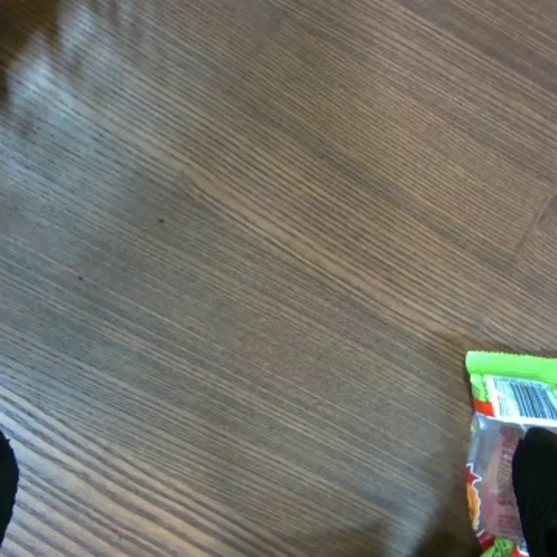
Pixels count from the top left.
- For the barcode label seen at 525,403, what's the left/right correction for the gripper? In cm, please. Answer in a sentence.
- The lateral shift required before the jaws line up with the barcode label seen at 525,403 is 13.1 cm right.
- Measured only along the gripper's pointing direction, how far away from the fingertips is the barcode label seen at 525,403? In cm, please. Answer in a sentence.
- Only counting the approach direction, the barcode label seen at 525,403 is forward of the fingertip plane by 12.9 cm.
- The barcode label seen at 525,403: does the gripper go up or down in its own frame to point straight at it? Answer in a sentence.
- To aim directly at the barcode label seen at 525,403, the end effector must shift, in its own frame, down.
